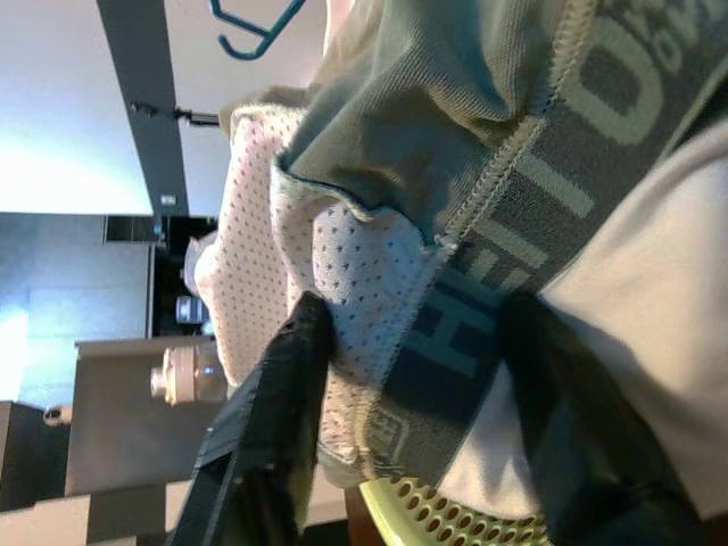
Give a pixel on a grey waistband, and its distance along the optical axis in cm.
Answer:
(512, 262), 9.4 cm

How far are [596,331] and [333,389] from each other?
0.188ft

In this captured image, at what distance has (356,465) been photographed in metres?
0.12

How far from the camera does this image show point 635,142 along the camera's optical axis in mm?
81

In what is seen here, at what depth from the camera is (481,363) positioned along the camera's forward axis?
0.334 ft

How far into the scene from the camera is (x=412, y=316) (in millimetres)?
97

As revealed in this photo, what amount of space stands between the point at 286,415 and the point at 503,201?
0.179 ft

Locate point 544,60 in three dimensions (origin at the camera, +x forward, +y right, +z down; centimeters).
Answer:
(7.8, 3.0, -3.6)

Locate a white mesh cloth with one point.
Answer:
(297,262)

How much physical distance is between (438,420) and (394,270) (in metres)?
0.04

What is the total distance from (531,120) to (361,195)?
34mm

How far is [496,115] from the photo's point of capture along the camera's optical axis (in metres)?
0.08

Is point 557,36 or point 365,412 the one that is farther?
point 365,412

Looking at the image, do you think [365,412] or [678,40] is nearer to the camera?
[678,40]

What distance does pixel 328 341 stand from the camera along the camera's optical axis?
97 mm

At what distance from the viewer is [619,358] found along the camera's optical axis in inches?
3.53

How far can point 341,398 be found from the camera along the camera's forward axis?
0.11 metres

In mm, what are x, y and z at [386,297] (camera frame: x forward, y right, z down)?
(96, 4, 5)
